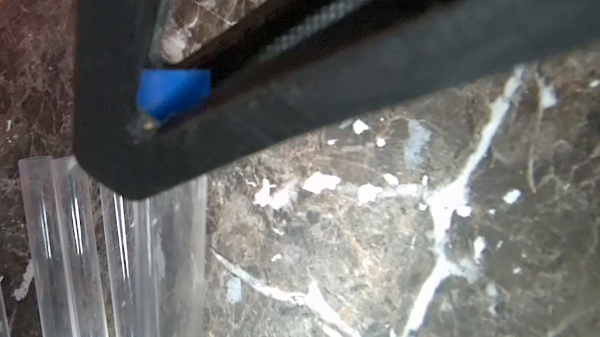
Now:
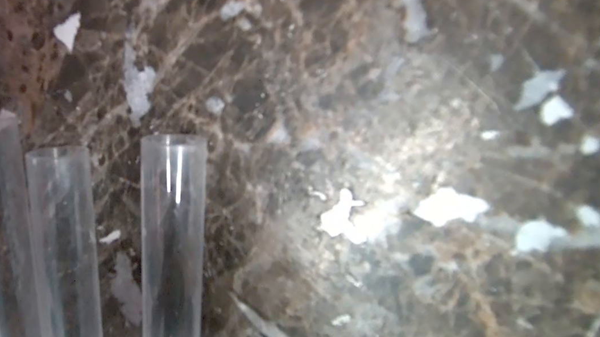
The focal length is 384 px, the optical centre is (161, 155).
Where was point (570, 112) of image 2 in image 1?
[367, 127]
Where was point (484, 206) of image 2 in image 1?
[338, 180]
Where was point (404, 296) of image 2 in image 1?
[308, 238]
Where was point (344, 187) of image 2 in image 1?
[264, 178]
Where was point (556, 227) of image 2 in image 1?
[376, 187]
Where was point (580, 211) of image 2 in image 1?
[385, 177]
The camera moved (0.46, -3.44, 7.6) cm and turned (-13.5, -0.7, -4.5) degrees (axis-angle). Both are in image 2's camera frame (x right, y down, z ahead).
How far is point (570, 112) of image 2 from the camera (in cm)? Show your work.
In image 1: (367, 127)
Lens distortion: small
Corrected for the turn = (367, 127) rotated by (13.5, 0.7, 4.5) degrees = (387, 50)
Disparity in x = 387 − 570 = -183 px
Pixels from centre = 387 − 161 = 226 px
Depth = (focal length × move right − pixels from centre × move ahead) / disparity = (384 × 0.46 − 226 × 7.6) / (-183) = (176.64 − 1717.6) / (-183) = -1540.96 / (-183) = 8.4 cm
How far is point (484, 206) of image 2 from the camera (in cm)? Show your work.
In image 1: (338, 180)
Lens distortion: small
Corrected for the turn = (338, 180) rotated by (13.5, 0.7, 4.5) degrees = (346, 103)
Disparity in x = 346 − 484 = -138 px
Pixels from centre = 346 − 161 = 185 px
Depth = (focal length × move right − pixels from centre × move ahead) / disparity = (384 × 0.46 − 185 × 7.6) / (-138) = (176.64 − 1406) / (-138) = -1229.36 / (-138) = 8.9 cm
